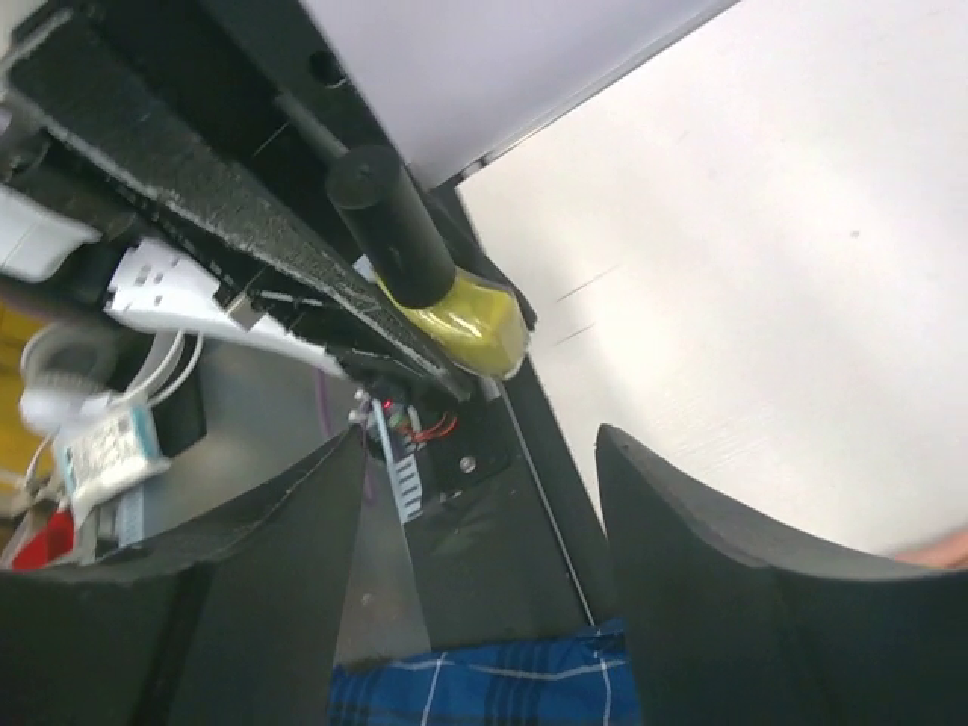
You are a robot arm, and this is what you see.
(1) How far is the blue plaid sleeve at pixel (x=569, y=681) from the black cap at pixel (x=371, y=189)? Tell me briefly.
Solution: Looks like 376 millimetres.
(2) Give your best guess for how wide the black cap is. Tell me briefly.
Solution: About 14 millimetres.
(3) Camera-to-black cap range? Tell me briefly.
Solution: Around 102 millimetres.
(4) So how far away from us is the blue plaid sleeve in this picture? Tell me briefly.
Solution: Close to 385 millimetres.
